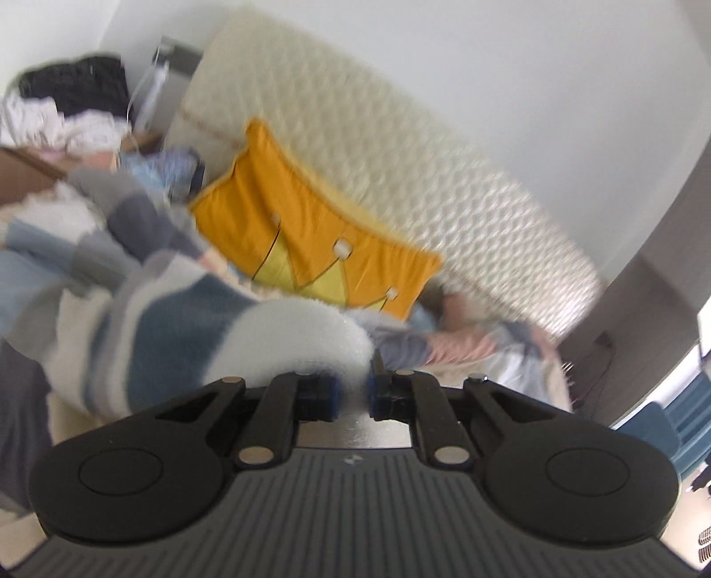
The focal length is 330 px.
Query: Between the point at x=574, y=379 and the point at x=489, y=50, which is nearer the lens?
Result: The point at x=489, y=50
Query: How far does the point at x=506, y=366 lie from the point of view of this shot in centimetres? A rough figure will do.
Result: Approximately 89 centimeters
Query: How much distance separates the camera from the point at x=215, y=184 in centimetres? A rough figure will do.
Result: Approximately 74 centimeters
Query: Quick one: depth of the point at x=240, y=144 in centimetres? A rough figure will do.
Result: Approximately 84 centimeters
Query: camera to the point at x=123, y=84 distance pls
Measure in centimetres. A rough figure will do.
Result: Approximately 75 centimeters
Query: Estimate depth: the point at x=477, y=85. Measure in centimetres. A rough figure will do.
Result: Approximately 92 centimeters
